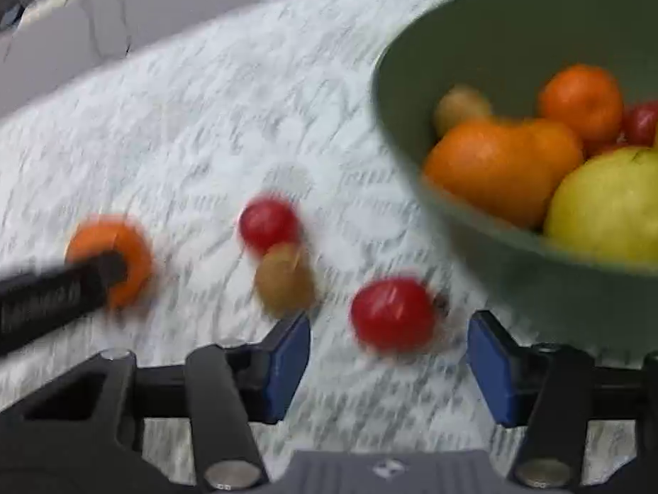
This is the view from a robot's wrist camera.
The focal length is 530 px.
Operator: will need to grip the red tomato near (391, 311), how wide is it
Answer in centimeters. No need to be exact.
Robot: 3 cm
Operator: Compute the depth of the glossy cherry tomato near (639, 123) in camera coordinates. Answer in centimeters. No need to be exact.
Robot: 24 cm
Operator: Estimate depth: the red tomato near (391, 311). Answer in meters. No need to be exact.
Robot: 0.19 m
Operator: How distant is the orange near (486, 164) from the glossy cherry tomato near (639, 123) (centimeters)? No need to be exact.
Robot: 11 cm
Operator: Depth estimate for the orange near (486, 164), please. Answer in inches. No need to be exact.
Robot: 7 in
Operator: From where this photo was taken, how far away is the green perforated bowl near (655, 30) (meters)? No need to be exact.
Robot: 0.24 m
